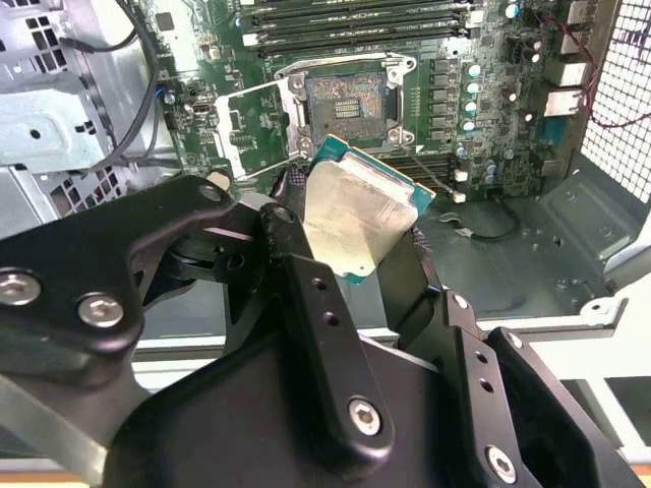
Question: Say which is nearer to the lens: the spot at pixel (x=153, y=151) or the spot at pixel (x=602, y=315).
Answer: The spot at pixel (x=602, y=315).

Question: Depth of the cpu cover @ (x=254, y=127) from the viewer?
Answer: Approximately 31.8 centimetres.

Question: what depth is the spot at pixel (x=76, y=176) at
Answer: Approximately 30.1 centimetres.

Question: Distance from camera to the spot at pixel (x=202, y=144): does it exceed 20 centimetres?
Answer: Yes.

